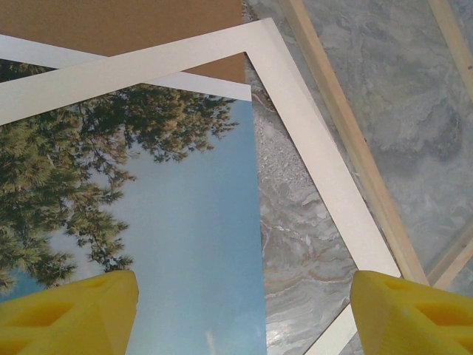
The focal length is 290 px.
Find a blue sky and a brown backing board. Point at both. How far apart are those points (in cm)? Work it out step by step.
Blue sky: pixel (191, 211), depth ≈ 21.8 cm
Brown backing board: pixel (104, 27), depth ≈ 21.5 cm
Difference across the image ≈ 15.2 cm
Depth difference = 21.8 − 21.5 = 0.3 cm
Distance = √(difference across the image² + depth difference²) = √(15.2² + 0.3²) = 15.2 cm
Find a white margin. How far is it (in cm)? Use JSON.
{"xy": [33, 95], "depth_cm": 18.5}
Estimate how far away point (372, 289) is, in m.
0.078
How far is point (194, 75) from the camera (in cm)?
24.1
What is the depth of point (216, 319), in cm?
21.1
